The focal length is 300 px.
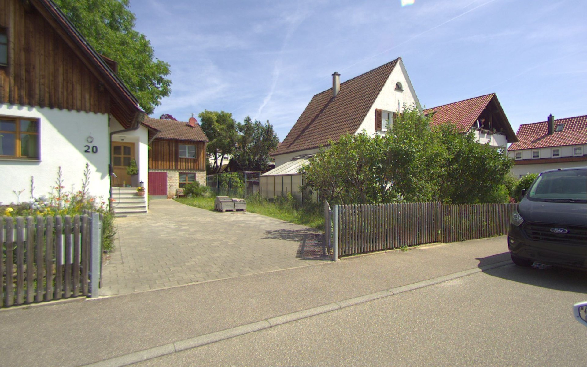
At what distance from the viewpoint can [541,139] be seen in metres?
34.4

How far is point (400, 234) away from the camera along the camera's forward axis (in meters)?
7.28

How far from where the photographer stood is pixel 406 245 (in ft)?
24.0

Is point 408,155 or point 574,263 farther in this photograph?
point 408,155

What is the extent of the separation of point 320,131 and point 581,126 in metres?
32.5

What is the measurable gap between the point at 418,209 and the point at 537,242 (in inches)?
105

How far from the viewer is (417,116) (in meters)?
9.94

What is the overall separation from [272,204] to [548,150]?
113 feet

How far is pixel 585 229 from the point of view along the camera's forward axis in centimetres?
472

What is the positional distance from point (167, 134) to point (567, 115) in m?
43.7

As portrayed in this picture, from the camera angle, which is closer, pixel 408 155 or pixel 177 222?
pixel 408 155

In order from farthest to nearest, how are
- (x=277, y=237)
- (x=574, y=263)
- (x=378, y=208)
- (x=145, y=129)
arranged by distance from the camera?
(x=145, y=129), (x=277, y=237), (x=378, y=208), (x=574, y=263)

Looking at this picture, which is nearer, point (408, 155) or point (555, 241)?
point (555, 241)

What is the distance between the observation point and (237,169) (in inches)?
1034

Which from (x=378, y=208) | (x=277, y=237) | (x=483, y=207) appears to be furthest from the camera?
(x=483, y=207)

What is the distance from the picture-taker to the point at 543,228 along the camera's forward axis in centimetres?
488

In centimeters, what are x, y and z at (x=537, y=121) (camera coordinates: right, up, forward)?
(3011, 765, 3740)

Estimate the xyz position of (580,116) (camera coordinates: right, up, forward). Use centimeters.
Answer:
(3211, 755, 3400)

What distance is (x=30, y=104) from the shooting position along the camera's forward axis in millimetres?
9479

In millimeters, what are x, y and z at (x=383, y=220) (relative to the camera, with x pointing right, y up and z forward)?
(2039, -762, 6963)

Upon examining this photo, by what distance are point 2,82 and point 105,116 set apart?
9.35ft

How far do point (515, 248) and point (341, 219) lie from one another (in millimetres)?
3195

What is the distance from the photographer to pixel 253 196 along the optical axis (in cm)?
1934
